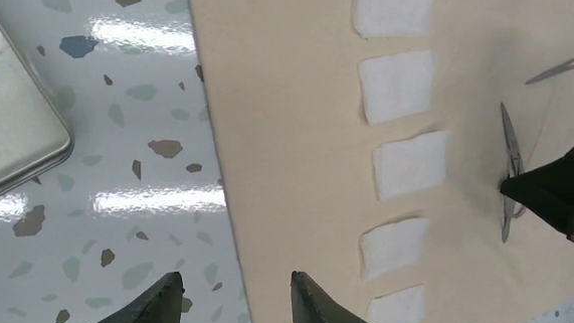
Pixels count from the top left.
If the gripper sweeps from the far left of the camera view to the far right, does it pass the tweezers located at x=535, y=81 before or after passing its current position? after
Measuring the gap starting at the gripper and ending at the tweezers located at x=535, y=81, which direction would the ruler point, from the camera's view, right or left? right
